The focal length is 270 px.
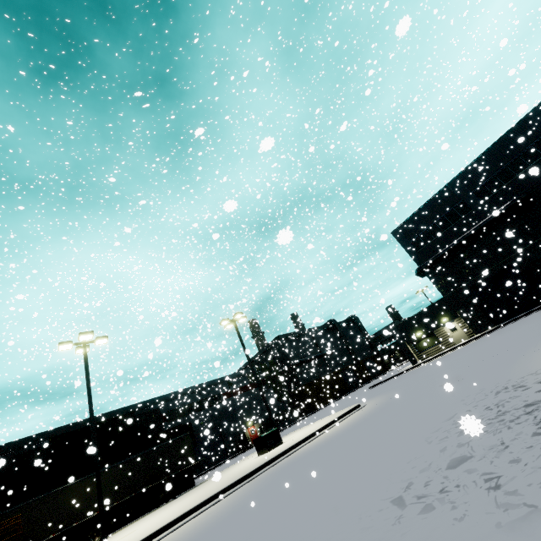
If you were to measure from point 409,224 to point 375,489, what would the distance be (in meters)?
34.6

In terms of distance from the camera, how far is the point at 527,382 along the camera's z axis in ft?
20.2

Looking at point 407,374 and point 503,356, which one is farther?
point 407,374

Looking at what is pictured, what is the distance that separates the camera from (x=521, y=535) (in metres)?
2.27

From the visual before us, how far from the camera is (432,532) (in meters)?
2.86

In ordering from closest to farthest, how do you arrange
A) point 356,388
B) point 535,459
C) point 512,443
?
point 535,459
point 512,443
point 356,388

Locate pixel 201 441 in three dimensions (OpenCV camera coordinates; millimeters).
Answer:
(-9678, 24047, 38000)

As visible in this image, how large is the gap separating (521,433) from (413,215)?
34032mm

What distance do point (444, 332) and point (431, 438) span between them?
30628 millimetres

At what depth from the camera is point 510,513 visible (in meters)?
2.56

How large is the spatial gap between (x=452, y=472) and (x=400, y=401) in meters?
10.3

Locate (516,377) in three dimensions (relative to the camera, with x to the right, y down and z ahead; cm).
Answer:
(637, 277, 702)

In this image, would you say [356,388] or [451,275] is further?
[356,388]

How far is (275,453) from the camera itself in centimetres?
1481

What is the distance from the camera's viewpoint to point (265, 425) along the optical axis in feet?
145

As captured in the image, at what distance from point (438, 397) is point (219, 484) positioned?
37.1ft

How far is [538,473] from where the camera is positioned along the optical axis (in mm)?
2900

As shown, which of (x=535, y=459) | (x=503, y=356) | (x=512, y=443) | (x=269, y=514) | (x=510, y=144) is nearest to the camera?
(x=535, y=459)

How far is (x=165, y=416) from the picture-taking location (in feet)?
122

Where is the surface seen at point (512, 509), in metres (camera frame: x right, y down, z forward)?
(2.33, 2.30, 2.60)

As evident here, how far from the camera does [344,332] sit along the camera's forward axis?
7162 cm

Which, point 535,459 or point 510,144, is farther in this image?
point 510,144

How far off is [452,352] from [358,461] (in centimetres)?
2466
